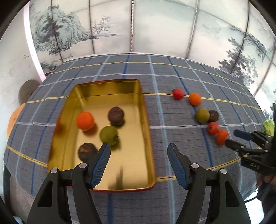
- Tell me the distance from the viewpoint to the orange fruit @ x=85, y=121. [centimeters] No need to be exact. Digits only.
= 19
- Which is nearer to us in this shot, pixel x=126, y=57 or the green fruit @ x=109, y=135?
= green fruit @ x=109, y=135
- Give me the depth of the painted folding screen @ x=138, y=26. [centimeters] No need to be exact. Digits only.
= 60
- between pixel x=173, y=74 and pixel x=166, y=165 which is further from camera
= pixel x=173, y=74
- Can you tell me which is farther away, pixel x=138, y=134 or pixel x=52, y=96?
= pixel x=52, y=96
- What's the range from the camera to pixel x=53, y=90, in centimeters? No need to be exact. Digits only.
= 31
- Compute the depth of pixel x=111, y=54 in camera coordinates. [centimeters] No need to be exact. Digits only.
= 49
